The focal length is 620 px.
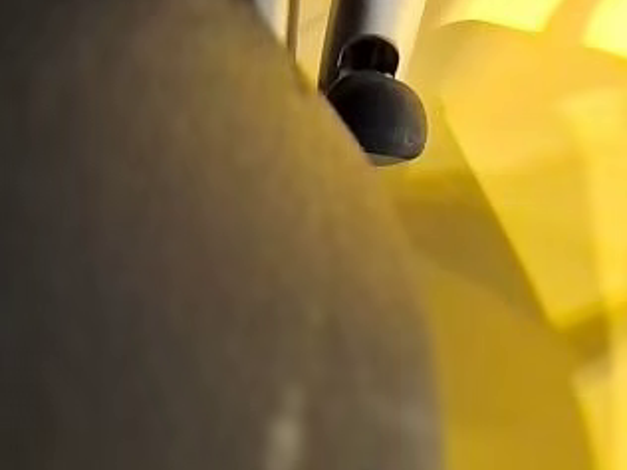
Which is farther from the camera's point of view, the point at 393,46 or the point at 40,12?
the point at 393,46

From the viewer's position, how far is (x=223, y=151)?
0.065 m

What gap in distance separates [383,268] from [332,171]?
0.021 m

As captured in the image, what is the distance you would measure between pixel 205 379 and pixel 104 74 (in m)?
0.029

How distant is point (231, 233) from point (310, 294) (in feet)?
0.056

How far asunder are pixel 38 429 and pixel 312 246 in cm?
4.2

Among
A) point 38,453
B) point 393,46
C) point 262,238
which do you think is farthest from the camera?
point 393,46

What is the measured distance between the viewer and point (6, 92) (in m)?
0.046

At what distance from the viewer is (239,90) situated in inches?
2.70

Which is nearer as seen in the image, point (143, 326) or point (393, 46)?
point (143, 326)

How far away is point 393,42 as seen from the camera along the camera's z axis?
0.405ft

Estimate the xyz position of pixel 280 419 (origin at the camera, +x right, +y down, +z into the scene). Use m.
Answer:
(-0.004, 0.020, 0.069)

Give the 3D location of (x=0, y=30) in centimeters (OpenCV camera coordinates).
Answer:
(-2.5, -1.6, 4.6)

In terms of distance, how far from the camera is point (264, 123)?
0.238ft

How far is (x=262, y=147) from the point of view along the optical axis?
0.234 ft

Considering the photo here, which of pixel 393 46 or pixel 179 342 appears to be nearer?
pixel 179 342

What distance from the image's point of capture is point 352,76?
125mm

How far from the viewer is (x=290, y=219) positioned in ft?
0.246

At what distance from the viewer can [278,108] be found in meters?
0.076

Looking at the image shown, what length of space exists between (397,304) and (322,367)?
0.030 meters

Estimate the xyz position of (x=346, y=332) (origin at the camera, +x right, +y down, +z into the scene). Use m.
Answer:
(0.004, 0.013, 0.085)

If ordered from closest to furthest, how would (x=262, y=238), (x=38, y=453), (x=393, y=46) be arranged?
(x=38, y=453)
(x=262, y=238)
(x=393, y=46)
